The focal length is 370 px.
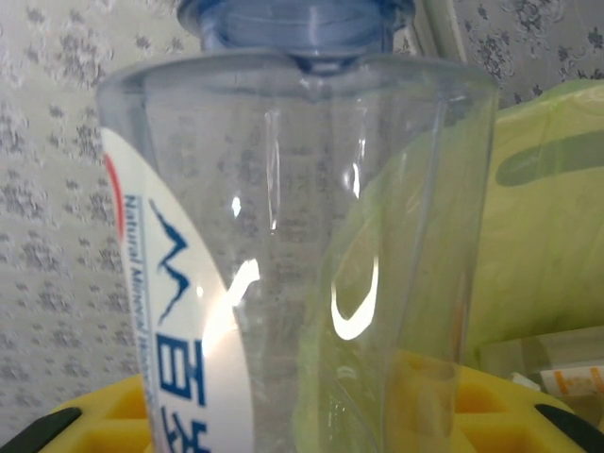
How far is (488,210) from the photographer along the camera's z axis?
0.778 feet

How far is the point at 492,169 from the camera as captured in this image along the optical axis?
0.216m

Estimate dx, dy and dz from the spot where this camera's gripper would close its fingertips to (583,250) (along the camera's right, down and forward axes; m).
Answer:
(0.192, -0.019, 0.158)

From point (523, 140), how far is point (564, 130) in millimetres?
20

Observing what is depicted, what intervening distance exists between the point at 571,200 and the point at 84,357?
2.278 feet

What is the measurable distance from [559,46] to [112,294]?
1.936 ft

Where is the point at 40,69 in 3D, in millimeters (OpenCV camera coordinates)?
(-251, -151, 348)

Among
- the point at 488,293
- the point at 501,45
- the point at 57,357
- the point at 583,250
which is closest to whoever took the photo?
the point at 583,250

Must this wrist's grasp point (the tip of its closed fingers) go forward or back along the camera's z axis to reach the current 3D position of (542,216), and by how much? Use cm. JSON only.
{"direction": "forward", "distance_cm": 14.7}

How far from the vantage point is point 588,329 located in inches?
11.15

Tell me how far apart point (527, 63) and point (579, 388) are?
0.855 feet

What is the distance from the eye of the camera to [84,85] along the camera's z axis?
14.38 inches

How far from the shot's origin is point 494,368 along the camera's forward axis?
0.974 ft

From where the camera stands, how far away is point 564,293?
0.926 ft

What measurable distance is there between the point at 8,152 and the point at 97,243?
143mm

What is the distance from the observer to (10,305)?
0.508m

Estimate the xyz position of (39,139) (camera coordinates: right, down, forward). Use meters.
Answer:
(-0.279, -0.093, 0.385)

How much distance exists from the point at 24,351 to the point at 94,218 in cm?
29.1

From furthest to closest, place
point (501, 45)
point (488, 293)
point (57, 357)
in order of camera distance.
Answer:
point (57, 357)
point (501, 45)
point (488, 293)

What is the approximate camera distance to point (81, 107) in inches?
14.83

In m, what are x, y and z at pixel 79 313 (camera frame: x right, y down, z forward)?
(-0.335, 0.130, 0.548)

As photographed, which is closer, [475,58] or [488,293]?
[488,293]

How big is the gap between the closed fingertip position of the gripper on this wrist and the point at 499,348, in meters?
0.276

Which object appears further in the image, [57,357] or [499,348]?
[57,357]

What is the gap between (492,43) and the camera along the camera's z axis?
341 mm

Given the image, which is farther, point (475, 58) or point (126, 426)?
point (475, 58)

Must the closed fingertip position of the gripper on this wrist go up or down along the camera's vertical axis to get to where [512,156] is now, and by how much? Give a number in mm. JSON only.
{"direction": "up", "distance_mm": 76}
